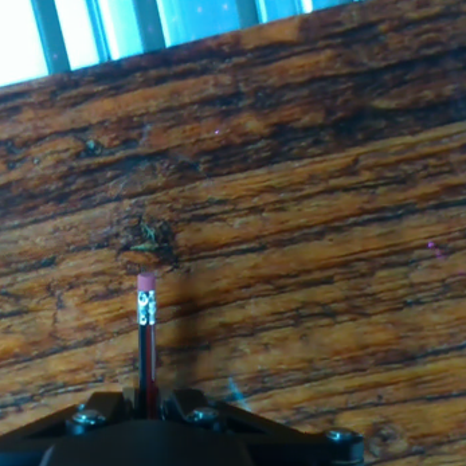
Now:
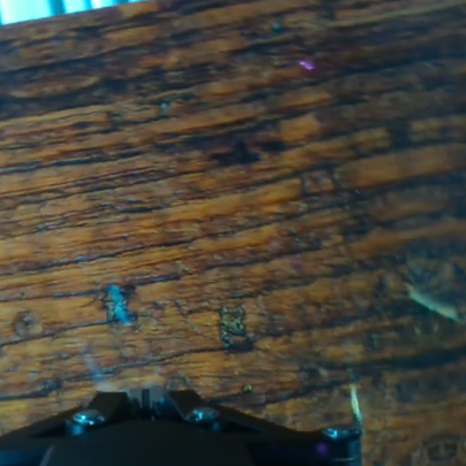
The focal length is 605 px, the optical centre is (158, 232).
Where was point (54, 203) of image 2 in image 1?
[431, 264]
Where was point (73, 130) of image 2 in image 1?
[463, 154]
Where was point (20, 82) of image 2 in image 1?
[387, 86]
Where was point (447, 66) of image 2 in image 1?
out of view
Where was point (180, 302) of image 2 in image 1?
out of view
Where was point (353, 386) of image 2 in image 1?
out of view
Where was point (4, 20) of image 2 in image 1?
out of view
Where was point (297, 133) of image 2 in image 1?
out of view
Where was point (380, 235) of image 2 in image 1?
out of view
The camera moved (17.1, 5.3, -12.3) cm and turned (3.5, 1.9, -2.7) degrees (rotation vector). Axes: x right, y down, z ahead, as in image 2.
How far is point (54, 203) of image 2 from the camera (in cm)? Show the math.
In image 1: (431, 264)
Lens distortion: small
Without the rotation = (431, 264) rotated by (-3.5, -1.9, 2.7) degrees = (406, 313)
Shift in x = 406 - 54 = 352 px
Pixels from centre = 406 - 158 = 248 px
Depth = (focal length * move right - pixels from centre * move ahead) / shift = (605 * 17.1 - 248 * (-12.3)) / 352 = (10345.5 - (-3050.4)) / 352 = 13395.9 / 352 = 38.1 cm
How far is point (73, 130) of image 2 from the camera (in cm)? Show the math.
In image 1: (463, 154)
Lens distortion: small
Without the rotation = (463, 154) rotated by (-3.5, -1.9, 2.7) degrees = (439, 206)
Shift in x = 439 - 73 = 366 px
Pixels from centre = 439 - 158 = 281 px
Depth = (focal length * move right - pixels from centre * move ahead) / shift = (605 * 17.1 - 281 * (-12.3)) / 366 = (10345.5 - (-3456.3)) / 366 = 13801.8 / 366 = 37.7 cm
